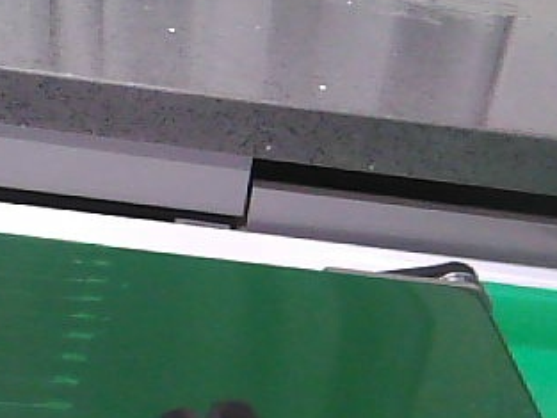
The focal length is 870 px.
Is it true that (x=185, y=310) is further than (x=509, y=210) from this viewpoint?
No

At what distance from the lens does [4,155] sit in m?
0.579

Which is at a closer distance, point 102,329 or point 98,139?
point 102,329

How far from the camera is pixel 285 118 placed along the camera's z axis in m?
0.568

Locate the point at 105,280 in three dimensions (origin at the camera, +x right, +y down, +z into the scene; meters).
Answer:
(-0.075, 0.031, 0.377)

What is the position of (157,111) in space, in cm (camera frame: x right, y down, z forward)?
(-7.8, -6.3, 56.3)

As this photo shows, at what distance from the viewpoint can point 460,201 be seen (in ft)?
2.032

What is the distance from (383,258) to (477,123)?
0.107 meters

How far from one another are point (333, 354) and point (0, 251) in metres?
0.155

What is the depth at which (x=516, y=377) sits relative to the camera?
14.12 inches

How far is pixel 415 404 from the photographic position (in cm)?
32.9

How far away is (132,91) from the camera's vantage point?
55.7cm

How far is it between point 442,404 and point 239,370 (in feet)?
0.251

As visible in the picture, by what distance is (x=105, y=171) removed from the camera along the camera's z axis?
589 millimetres

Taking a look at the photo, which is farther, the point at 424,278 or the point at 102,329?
the point at 424,278

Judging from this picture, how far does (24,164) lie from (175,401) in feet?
1.060

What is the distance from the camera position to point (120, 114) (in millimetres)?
563

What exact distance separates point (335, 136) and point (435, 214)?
9.6cm

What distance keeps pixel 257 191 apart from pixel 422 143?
0.114m

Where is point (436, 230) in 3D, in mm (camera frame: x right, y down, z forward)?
(109, 15, 620)

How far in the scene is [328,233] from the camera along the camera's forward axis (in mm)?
620

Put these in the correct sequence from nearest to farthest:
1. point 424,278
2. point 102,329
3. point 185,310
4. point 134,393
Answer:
point 134,393 → point 102,329 → point 185,310 → point 424,278

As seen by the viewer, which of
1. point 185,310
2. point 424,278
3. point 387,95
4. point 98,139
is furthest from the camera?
point 387,95
